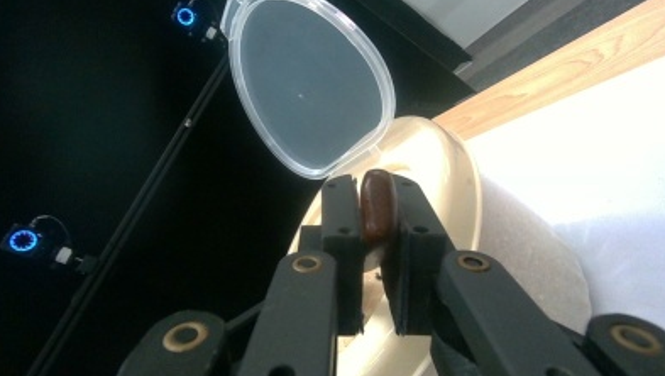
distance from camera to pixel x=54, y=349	0.96 m.
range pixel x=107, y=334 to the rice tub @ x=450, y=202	1.17 m.
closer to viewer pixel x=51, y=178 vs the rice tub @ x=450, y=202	The rice tub @ x=450, y=202.
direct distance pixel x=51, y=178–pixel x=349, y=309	1.23 m.
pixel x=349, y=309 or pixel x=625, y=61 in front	Pixel x=349, y=309.
